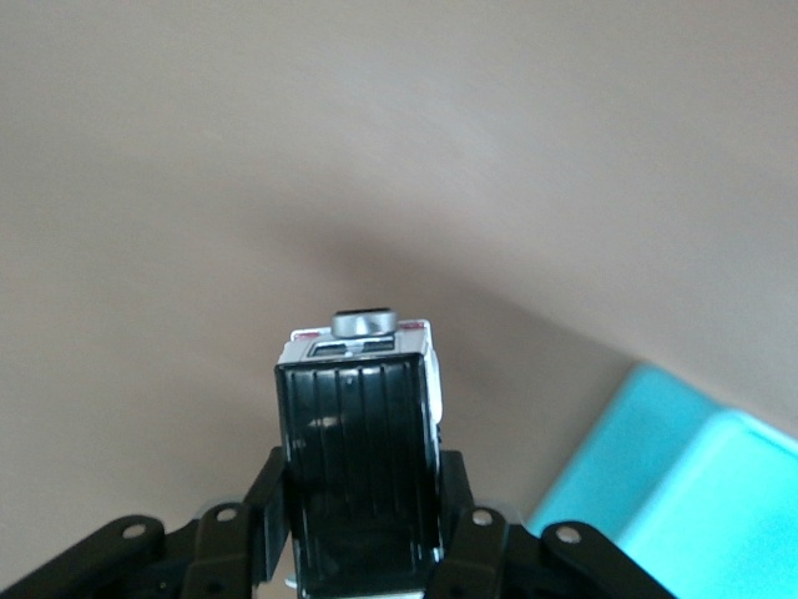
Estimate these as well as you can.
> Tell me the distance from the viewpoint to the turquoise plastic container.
36.3 cm
